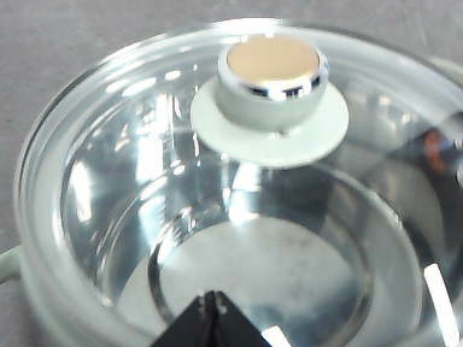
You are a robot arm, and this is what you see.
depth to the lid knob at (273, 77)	22 cm
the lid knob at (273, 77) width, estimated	4 cm
